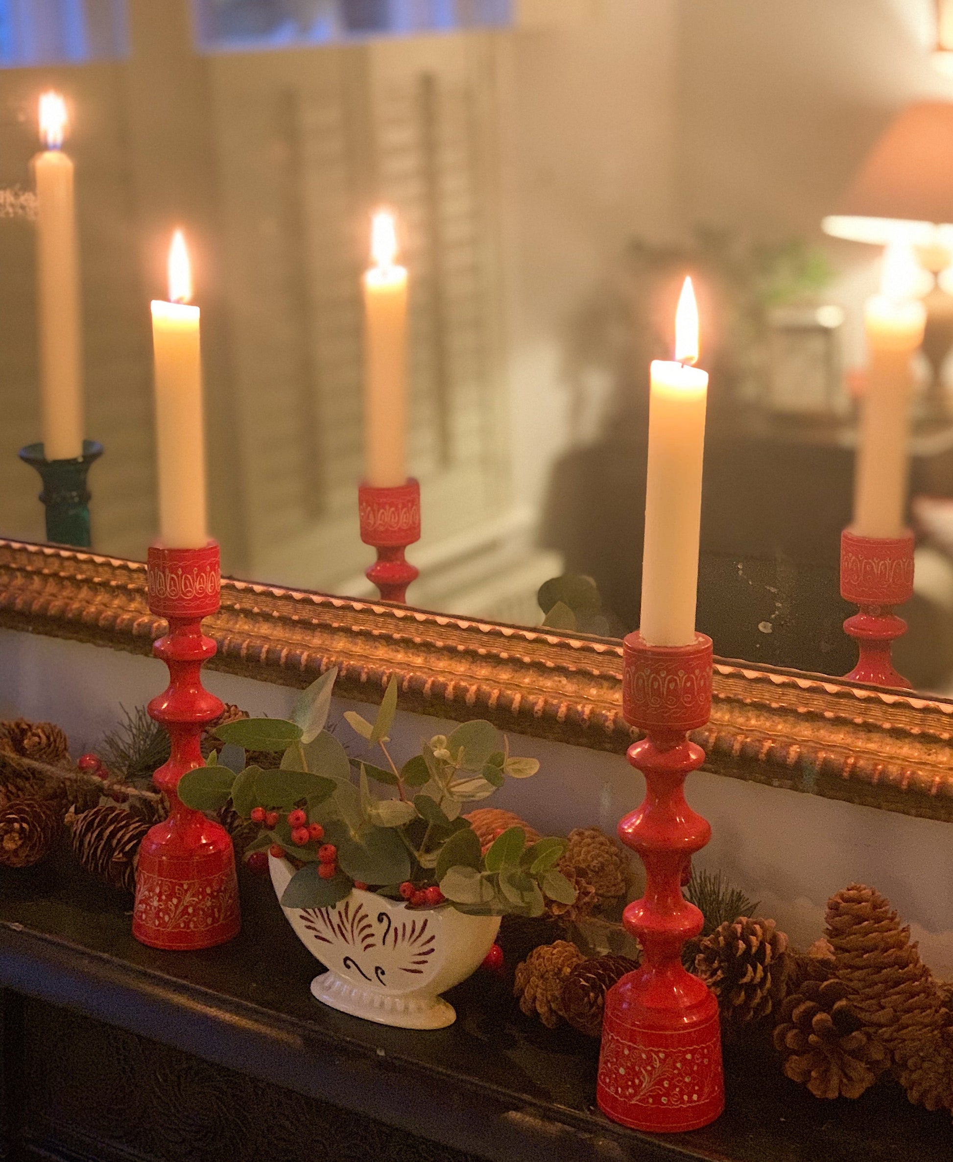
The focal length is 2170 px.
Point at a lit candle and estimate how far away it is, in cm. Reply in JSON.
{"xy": [674, 488], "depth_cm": 79.5}
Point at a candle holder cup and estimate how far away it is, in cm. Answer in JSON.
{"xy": [662, 919], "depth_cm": 82.3}
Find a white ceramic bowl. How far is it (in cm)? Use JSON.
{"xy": [390, 953], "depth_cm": 87.4}
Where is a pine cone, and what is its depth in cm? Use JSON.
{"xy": [827, 1041], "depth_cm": 83.2}
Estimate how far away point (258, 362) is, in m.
1.04
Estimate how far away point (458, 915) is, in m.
0.86
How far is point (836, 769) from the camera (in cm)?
87.2
